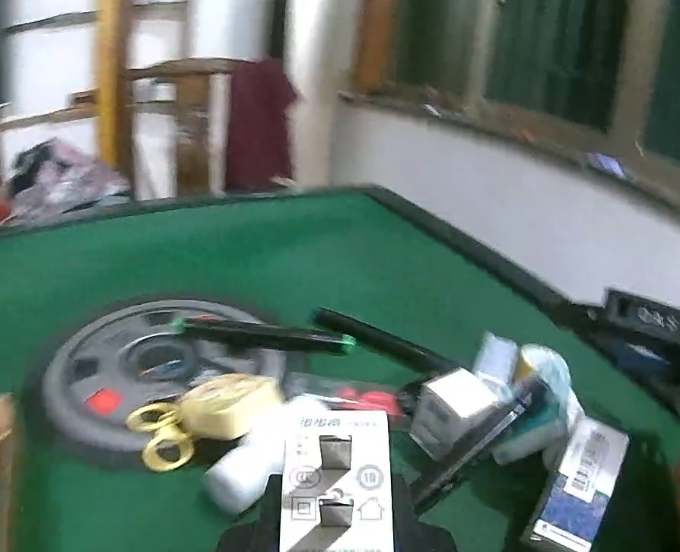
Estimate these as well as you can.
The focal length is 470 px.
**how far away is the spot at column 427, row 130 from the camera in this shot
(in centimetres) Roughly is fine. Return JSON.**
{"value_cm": 171}

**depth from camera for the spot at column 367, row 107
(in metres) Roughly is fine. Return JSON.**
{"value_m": 2.01}

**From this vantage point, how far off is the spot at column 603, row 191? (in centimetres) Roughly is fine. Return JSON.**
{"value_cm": 110}

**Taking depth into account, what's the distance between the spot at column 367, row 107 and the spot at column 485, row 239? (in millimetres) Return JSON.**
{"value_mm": 874}

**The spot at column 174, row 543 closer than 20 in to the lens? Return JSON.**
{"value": true}

